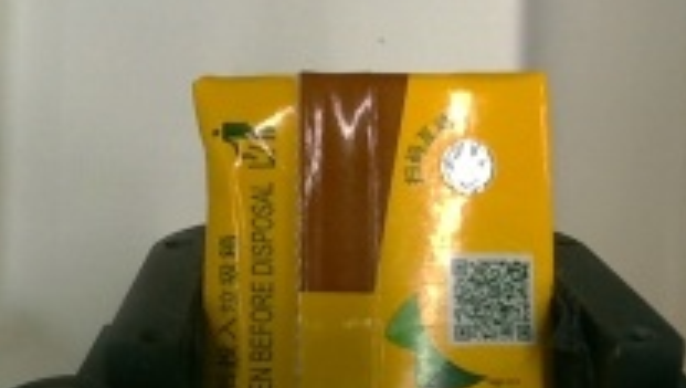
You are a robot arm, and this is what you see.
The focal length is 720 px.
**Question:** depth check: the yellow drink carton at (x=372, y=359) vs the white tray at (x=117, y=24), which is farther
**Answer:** white tray

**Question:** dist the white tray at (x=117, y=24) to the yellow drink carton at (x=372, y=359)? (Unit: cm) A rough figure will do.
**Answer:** 19

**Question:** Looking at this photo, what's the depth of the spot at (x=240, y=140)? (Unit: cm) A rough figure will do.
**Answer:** 9

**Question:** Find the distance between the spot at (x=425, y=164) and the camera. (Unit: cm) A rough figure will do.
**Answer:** 8

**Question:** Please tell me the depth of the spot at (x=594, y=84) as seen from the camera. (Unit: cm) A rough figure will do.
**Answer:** 24

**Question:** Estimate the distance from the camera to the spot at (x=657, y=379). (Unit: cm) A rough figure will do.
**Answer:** 7

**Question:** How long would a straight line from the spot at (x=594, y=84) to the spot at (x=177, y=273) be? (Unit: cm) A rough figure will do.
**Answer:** 18

